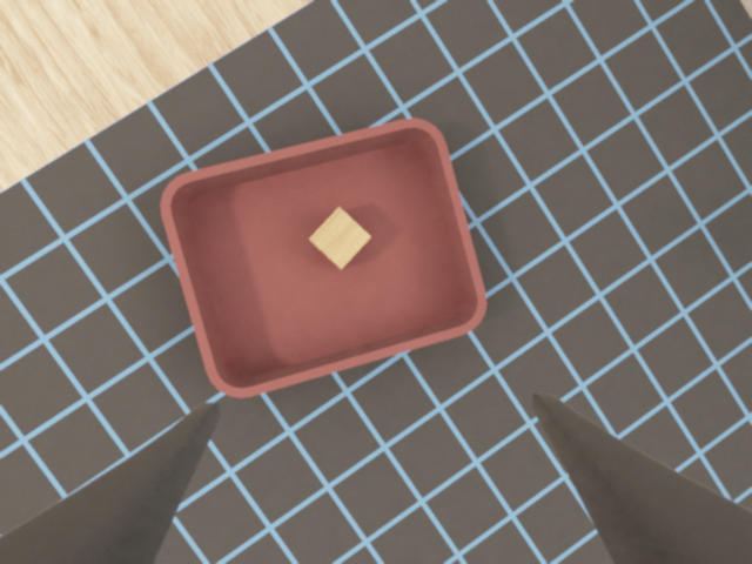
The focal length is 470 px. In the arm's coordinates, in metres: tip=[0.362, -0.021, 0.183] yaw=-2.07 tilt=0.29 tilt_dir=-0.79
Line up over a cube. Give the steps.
Cube: at (340, 237)
Going straight down, the gripper lands at: (343, 312)
Error right in the image ≈ -0.003 m
Error up in the image ≈ 0.058 m
Image right, in the arm's axes = (cos(yaw), sin(yaw)) = (cos(-2.07), sin(-2.07)) = (-0.479, -0.878)
Image up, in the arm's axes = (-sin(yaw), cos(yaw)) = (0.878, -0.479)
Move = error right × image right + error up × image up = -0.003 × (-0.479, -0.878) + 0.058 × (0.878, -0.479) = (0.052, -0.025) m
New position = tip + move = (0.362, -0.021) + (0.052, -0.025) = (0.414, -0.046) m
Distance to move = √(0.052² + (-0.025)²) = 0.058 m
Lined up already (within 0.02 m)? 0.058 ≥ 0.02, so no
